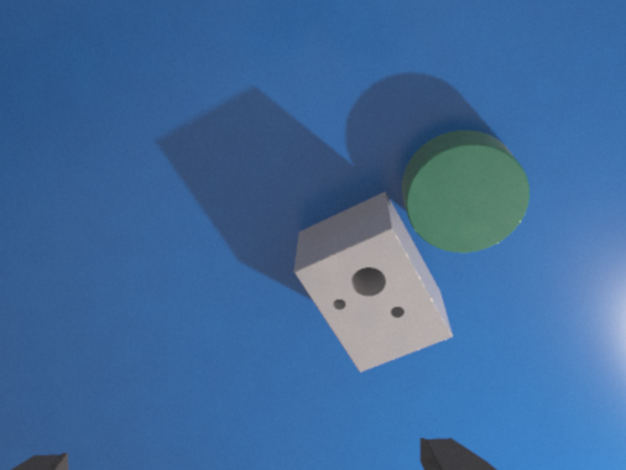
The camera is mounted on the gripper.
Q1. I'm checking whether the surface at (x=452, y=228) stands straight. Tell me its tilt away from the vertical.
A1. about 90°

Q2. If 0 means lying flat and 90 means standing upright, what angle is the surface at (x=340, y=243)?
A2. about 89°

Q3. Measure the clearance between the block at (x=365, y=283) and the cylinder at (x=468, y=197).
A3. about 0.6 cm

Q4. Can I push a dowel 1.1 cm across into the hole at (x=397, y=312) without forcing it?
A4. no

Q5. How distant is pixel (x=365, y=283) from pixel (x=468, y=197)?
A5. about 6.9 cm

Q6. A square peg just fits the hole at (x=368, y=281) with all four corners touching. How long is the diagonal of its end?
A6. about 1.7 cm

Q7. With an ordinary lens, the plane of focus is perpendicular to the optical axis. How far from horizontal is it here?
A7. about 29°

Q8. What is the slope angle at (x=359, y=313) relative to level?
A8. about 0°

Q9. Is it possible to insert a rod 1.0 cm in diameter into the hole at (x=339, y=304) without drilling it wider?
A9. no

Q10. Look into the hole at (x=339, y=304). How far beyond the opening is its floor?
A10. about 0.6 cm

